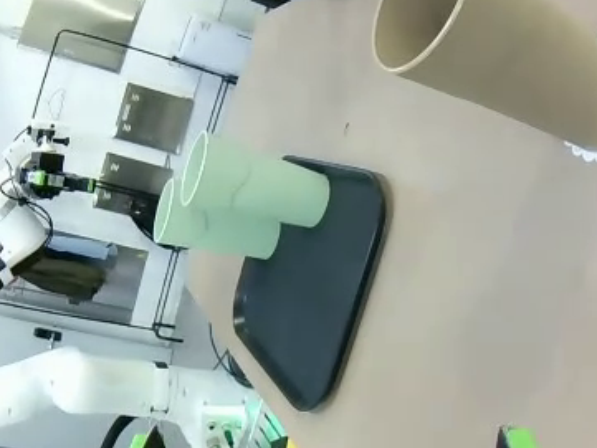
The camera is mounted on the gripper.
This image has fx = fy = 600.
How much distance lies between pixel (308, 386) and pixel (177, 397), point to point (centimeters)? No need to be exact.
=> 53
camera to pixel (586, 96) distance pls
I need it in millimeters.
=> 311
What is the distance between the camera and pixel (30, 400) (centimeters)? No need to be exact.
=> 97
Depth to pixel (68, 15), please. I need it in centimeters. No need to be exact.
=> 398
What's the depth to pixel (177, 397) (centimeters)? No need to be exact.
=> 108
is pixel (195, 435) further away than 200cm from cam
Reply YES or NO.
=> NO
